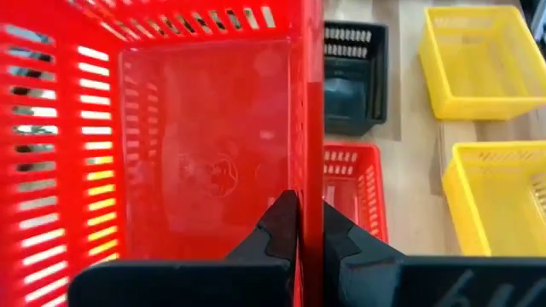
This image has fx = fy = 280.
Estimate how far the spot at pixel x=461, y=218 lies from the spot at pixel x=479, y=207 in the physical scene. Give it in m.
0.047
The spot at pixel x=59, y=228 closer than 0.07 metres to the lens? (yes/no)
No
Find the distance between the spot at pixel x=479, y=207 and the camera. Give it in m.
0.301
Let me know whether the spot at pixel x=461, y=218 is farther from the camera than 0.1 metres. (yes/no)
Yes
Please report the distance between the lens and the spot at pixel x=462, y=211. Give it in m.
0.268
